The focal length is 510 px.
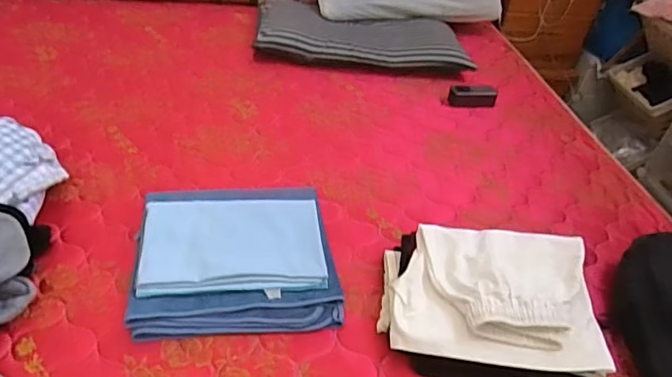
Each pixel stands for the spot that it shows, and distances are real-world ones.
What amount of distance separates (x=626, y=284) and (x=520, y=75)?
910mm

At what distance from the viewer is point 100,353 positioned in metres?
0.771

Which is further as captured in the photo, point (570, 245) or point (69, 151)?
point (69, 151)

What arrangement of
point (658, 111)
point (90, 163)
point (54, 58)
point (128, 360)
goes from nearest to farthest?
point (128, 360) < point (90, 163) < point (54, 58) < point (658, 111)

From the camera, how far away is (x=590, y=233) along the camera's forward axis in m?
1.155

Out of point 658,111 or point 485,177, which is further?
point 658,111

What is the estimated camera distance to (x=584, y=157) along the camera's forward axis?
140.5 centimetres

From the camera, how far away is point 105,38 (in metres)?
1.585

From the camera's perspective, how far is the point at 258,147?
1.237 metres

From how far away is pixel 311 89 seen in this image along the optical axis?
4.928ft

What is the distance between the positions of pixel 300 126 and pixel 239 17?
27.59 inches

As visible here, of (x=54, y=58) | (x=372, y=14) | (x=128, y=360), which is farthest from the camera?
(x=372, y=14)

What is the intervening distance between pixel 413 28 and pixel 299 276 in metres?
1.178

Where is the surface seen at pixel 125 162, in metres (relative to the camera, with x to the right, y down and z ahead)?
(-0.481, -0.060, 1.134)

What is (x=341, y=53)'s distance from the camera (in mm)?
1575

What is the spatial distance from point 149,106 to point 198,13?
0.638 m

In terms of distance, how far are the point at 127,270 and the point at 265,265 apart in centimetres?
25.2

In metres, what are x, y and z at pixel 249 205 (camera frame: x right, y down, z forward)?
(-0.166, 0.031, 0.963)

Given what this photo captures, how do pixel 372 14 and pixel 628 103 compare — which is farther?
pixel 628 103

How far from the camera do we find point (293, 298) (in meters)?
0.860

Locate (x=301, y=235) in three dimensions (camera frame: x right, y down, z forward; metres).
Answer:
(-0.065, 0.085, 0.937)

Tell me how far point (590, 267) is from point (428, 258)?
0.423m

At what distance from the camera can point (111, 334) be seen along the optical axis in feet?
2.615
